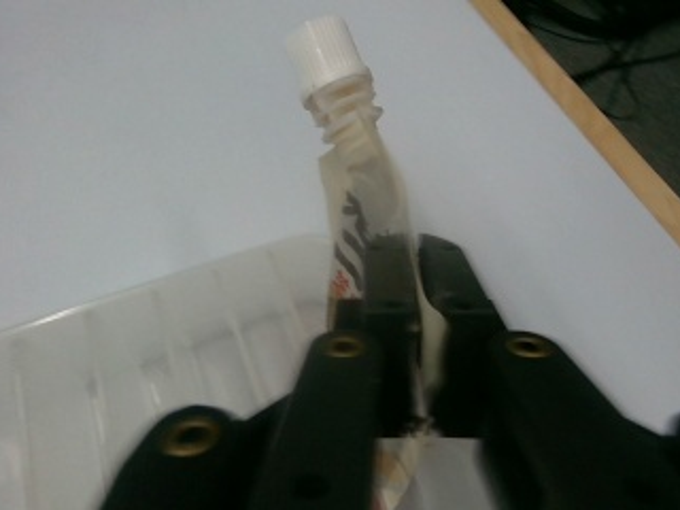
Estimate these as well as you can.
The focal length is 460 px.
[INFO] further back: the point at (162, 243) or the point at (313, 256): the point at (162, 243)
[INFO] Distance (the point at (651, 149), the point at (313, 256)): 123.9cm
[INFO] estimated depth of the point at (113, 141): 30.4cm
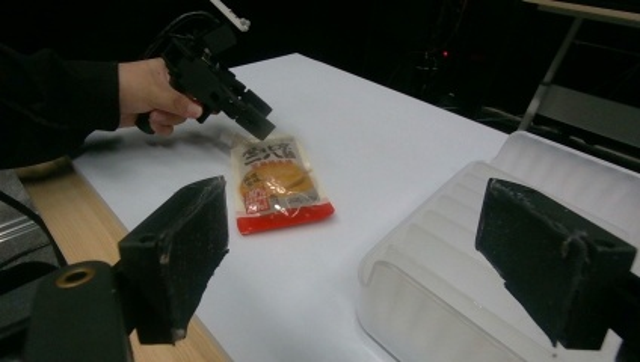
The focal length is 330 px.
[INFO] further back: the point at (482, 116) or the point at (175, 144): the point at (482, 116)
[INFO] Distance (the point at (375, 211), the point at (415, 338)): 16.4cm
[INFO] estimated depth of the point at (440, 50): 193.9cm
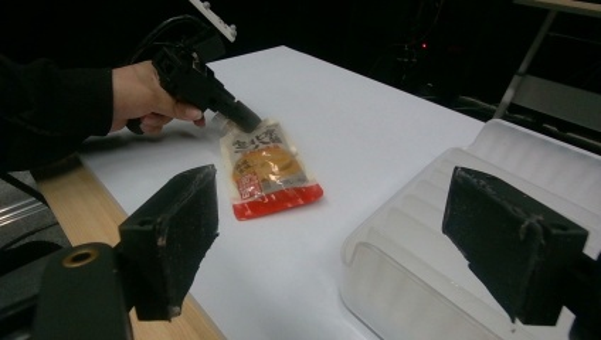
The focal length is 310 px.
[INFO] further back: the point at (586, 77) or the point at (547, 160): the point at (586, 77)
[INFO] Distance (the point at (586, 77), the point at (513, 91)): 41.9cm
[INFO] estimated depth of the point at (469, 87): 199.0cm
